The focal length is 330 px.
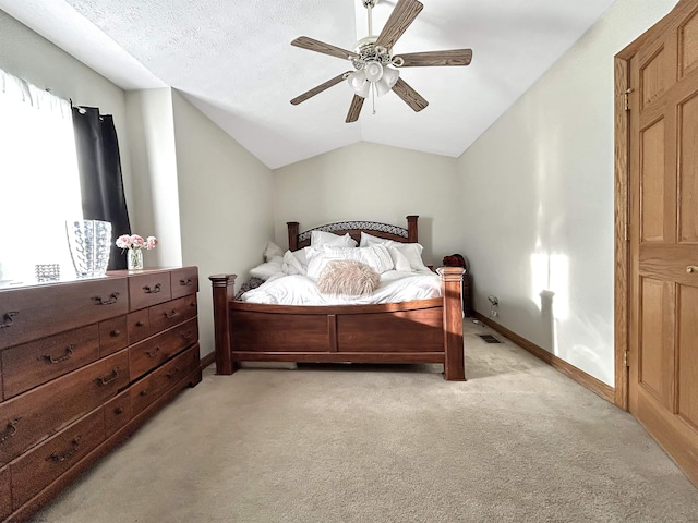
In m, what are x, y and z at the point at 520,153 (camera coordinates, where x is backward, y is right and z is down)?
(-2.97, 1.56, -0.99)

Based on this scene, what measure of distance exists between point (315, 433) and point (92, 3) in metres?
2.47

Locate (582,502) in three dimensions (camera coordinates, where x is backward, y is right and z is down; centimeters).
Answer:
(-121, 87, 89)

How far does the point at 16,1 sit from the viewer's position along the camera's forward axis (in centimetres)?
161

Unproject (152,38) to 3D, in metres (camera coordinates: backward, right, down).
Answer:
(-1.95, -1.18, -1.33)

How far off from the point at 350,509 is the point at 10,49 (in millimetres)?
2752

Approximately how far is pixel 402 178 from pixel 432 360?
3.04 meters

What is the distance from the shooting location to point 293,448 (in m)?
1.58

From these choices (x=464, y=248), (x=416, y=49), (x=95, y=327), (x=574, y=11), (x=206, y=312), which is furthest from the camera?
(x=464, y=248)

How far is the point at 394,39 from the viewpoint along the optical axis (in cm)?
180

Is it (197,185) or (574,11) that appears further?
(197,185)

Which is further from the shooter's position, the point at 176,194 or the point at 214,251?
the point at 214,251

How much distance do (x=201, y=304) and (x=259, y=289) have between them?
20.6 inches

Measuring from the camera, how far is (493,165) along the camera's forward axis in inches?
140

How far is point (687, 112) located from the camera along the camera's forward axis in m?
1.35

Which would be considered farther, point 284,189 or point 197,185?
point 284,189

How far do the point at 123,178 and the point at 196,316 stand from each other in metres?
1.20

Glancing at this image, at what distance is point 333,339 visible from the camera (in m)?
2.55

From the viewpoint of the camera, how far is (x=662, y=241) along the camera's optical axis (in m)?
1.52

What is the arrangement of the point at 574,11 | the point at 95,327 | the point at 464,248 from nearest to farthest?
the point at 95,327
the point at 574,11
the point at 464,248

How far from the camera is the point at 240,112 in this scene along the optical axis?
9.83 feet

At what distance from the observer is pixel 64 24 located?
1.78 meters

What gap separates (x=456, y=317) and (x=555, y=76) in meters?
1.92
